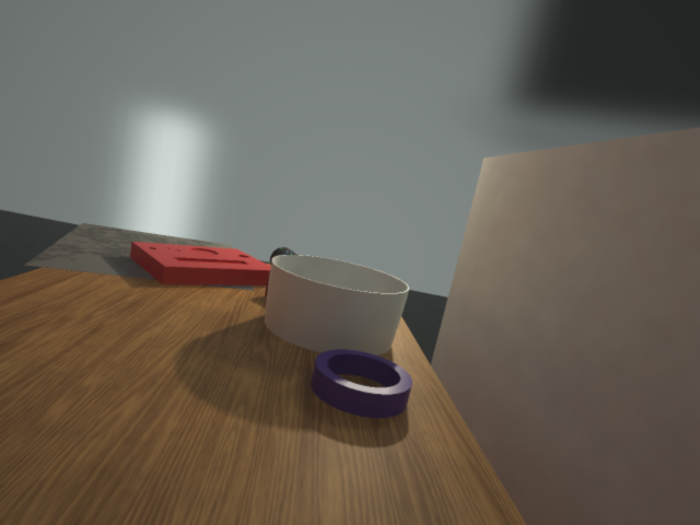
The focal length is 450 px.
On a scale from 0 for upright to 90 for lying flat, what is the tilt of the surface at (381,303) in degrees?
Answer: 2
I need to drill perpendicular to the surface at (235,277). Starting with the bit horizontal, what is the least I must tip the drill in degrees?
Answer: 0
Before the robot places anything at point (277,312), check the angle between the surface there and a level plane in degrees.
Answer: 86
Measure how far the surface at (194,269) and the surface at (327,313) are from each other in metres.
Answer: 0.28
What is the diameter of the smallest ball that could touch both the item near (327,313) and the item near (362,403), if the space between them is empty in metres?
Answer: 0.04
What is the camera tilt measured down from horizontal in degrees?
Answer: 9
